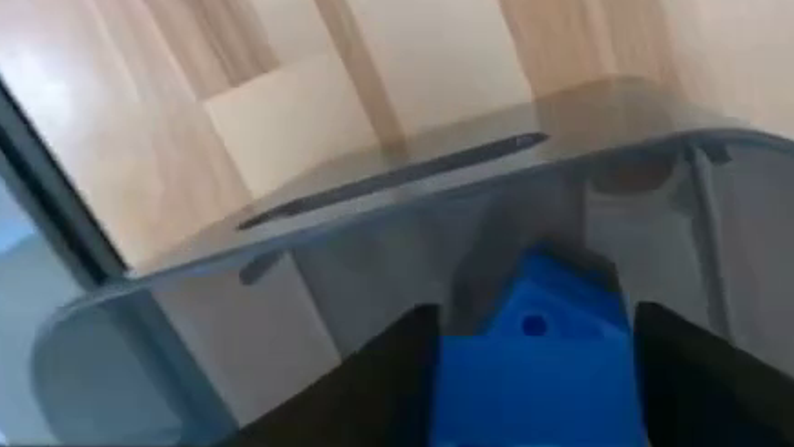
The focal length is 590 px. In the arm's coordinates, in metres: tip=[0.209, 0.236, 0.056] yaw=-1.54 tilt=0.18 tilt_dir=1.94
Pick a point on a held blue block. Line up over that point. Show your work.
Held blue block: pixel (532, 376)
Spot straight below the gripper: (538, 330)
Offset right in the picture ≈ 0.001 m
Offset up in the picture ≈ 0.001 m
Picture right, in the arm's axes = (cos(yaw), sin(yaw)) = (cos(-1.54), sin(-1.54)) = (0.031, -1.000)
Picture up, in the arm's axes = (-sin(yaw), cos(yaw)) = (1.000, 0.031)
Move = offset right × picture right + offset up × picture up = 0.001 × (0.031, -1.000) + 0.001 × (1.000, 0.031) = (0.001, -0.001) m
Goal = tip + move = (0.209, 0.236) + (0.001, -0.001) = (0.210, 0.235) m
Length of the move = √(0.001² + (-0.001)²) = 0.001 m
Lined up already (within 0.02 m)? 0.001 < 0.02, so yes
